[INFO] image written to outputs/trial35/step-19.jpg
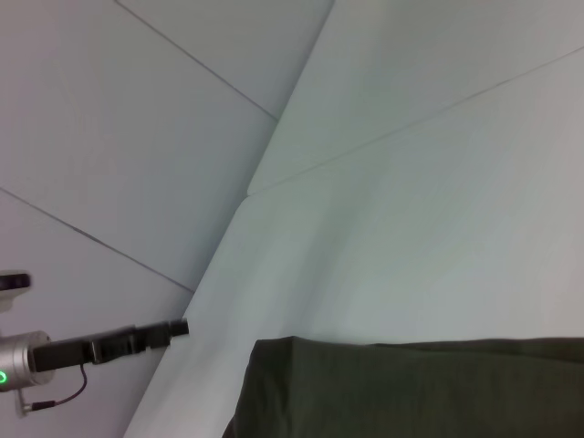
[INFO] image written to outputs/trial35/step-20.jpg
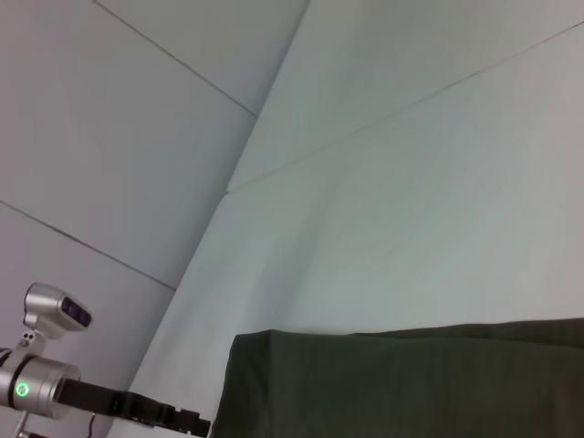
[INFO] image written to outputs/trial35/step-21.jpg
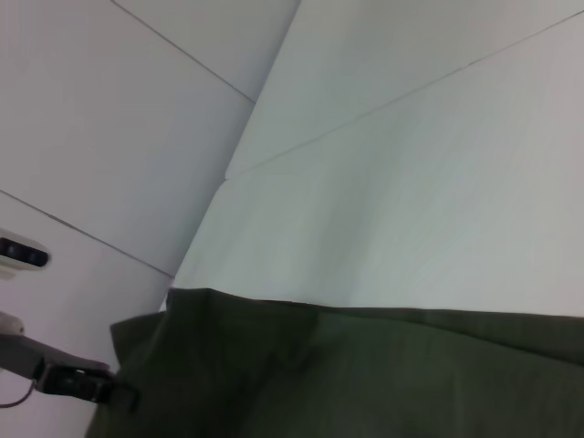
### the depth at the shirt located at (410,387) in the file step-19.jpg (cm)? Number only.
41.6

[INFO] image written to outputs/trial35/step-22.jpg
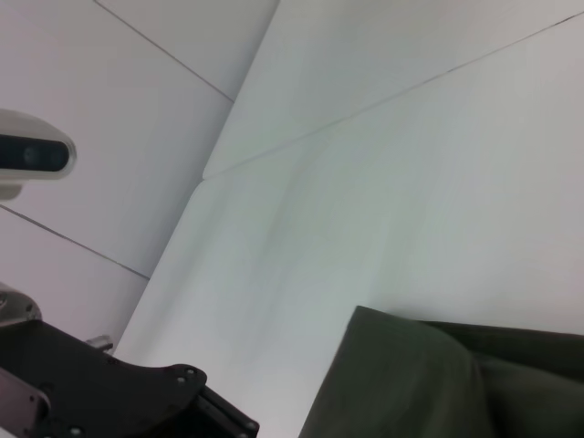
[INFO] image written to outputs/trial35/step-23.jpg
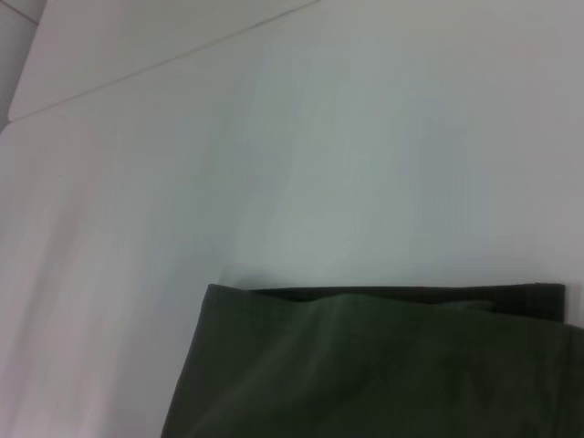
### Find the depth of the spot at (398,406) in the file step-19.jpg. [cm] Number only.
41.8

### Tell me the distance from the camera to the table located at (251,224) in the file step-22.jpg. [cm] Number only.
75.3

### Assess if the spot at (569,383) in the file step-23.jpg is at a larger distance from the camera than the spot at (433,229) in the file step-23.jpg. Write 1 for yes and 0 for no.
0

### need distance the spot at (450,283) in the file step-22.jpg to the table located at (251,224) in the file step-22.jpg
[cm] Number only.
39.0

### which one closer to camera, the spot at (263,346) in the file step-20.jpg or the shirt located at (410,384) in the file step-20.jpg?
shirt located at (410,384) in the file step-20.jpg

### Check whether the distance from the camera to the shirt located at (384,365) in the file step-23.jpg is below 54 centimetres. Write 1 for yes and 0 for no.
1

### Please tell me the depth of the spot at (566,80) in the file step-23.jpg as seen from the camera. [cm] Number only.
31.1

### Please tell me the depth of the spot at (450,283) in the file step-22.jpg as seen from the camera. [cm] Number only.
40.7

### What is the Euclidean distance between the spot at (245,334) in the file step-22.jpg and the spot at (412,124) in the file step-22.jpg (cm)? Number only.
28.7

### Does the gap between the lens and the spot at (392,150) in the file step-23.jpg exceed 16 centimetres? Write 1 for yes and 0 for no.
1

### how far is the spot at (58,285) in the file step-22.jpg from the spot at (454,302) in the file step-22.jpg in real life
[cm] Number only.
76.5

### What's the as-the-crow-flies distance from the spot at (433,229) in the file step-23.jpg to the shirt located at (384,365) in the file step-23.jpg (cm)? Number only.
8.5

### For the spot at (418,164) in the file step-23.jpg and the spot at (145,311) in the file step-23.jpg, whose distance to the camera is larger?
spot at (145,311) in the file step-23.jpg

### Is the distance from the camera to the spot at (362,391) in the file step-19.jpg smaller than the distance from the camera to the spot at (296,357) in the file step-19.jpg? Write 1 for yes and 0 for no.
1

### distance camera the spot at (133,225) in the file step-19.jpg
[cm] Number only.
101.9

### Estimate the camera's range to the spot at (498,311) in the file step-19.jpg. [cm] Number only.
39.9

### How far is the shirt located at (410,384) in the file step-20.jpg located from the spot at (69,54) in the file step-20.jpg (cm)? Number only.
87.7

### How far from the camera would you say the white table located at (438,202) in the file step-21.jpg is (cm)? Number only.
48.5

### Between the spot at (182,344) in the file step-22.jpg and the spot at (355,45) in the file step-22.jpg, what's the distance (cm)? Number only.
47.3

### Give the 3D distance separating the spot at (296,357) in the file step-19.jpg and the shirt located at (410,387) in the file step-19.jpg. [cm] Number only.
17.0

